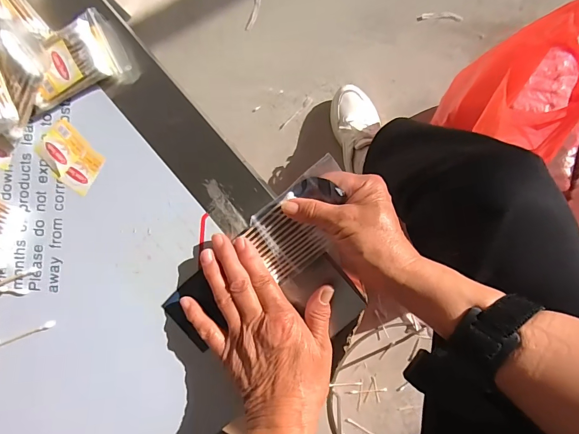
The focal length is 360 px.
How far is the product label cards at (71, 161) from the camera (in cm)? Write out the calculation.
Opposite edges: (46, 132), (93, 182)
Actual size ≈ 6.6 cm
Size in the image = √((93 − 46)² + (182 − 132)²) = 69 px
Distance = focal length × actual size ÷ size in the image = 360 × 6.6 ÷ 69 = 34.4 cm
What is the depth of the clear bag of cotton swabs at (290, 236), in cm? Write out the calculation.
Opposite edges: (252, 243), (340, 169)
Actual size ≈ 10.4 cm
Size in the image = √((340 − 252)² + (243 − 169)²) = 115 px
Distance = focal length × actual size ÷ size in the image = 360 × 10.4 ÷ 115 = 32.6 cm
